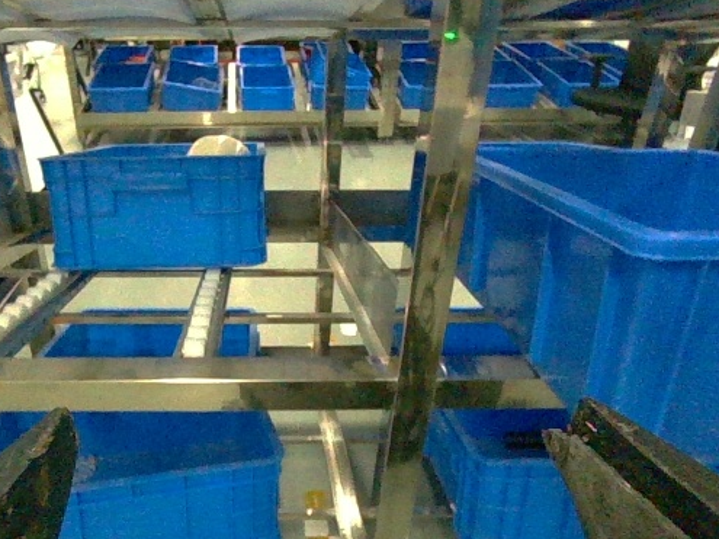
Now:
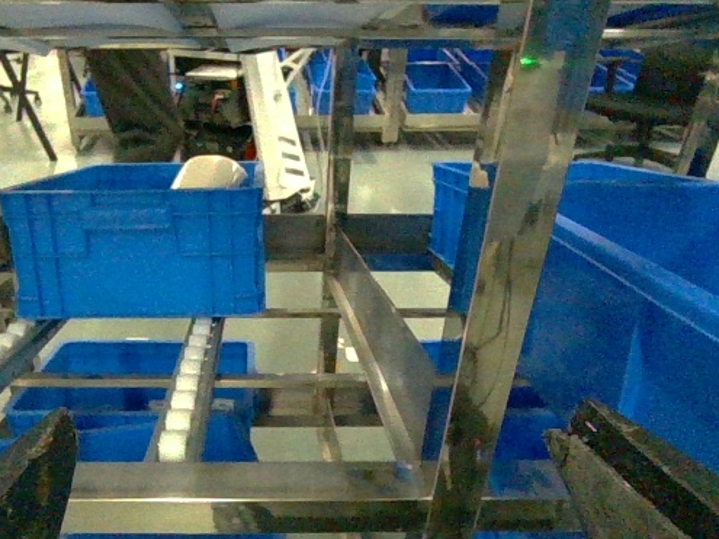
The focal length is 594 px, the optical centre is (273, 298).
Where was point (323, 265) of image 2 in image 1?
[318, 235]
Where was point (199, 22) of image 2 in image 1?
[210, 15]
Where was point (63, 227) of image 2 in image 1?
[94, 189]
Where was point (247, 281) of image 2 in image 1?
[251, 235]
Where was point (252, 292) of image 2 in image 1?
[255, 246]
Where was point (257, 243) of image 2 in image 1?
[260, 204]
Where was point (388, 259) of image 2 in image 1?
[378, 231]
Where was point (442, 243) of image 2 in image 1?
hidden
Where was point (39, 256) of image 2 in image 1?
[74, 214]
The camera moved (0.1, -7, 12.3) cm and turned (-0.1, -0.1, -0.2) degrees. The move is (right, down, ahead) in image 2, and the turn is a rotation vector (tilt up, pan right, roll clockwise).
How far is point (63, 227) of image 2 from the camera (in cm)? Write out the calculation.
Same point in image 1: (94, 189)
Lens distortion: small
Without the rotation = (94, 189) rotated by (0.1, 0.1, 0.2) degrees = (95, 187)
Shift in y = 187 - 227 = -40 px
Pixels from centre = 187 - 298 = -111 px
Depth = (focal length * move down - pixels from centre * move ahead) / shift = (594 * (-7) - (-111) * 12.3) / (-40) = (-4158 - (-1365.3)) / (-40) = -2792.7 / (-40) = 69.8 cm
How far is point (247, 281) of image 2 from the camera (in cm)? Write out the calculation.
Same point in image 1: (251, 235)
Lens distortion: small
Without the rotation = (251, 235) rotated by (0.1, 0.1, 0.2) degrees = (252, 234)
Shift in y = 234 - 281 = -47 px
Pixels from centre = 234 - 298 = -64 px
Depth = (focal length * move down - pixels from centre * move ahead) / shift = (594 * (-7) - (-64) * 12.3) / (-47) = (-4158 - (-787.2)) / (-47) = -3370.8 / (-47) = 71.7 cm
